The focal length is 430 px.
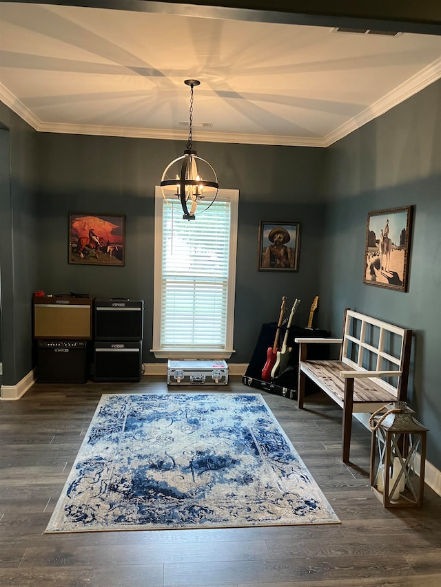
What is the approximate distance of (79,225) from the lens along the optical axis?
15.8 ft

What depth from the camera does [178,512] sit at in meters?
2.48

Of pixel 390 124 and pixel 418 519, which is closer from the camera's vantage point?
pixel 418 519

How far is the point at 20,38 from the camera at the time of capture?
2633mm

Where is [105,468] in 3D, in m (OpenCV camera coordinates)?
(-0.77, 1.18, 2.91)

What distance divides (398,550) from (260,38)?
2.92 m

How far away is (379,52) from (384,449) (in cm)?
247

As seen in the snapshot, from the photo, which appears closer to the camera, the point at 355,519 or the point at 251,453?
the point at 355,519

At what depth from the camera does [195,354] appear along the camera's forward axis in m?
5.10

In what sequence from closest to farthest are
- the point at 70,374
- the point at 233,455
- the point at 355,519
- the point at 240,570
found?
the point at 240,570 < the point at 355,519 < the point at 233,455 < the point at 70,374

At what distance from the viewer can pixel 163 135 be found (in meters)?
4.76

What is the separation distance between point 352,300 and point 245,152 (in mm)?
2067

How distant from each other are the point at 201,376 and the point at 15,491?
2.35m

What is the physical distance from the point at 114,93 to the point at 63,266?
2.06m

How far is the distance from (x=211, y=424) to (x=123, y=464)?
3.07 feet

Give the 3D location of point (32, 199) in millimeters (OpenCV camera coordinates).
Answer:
(-1974, -982, 4535)

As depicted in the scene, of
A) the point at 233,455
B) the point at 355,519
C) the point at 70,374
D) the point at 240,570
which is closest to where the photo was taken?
the point at 240,570

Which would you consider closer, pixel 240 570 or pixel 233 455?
pixel 240 570

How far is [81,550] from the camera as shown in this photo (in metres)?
2.16

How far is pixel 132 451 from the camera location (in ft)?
10.4

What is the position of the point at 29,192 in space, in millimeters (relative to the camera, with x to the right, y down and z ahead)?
(-1963, -1040, 4445)

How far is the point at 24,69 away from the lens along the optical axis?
10.3 feet

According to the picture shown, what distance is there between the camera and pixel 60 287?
4867 mm
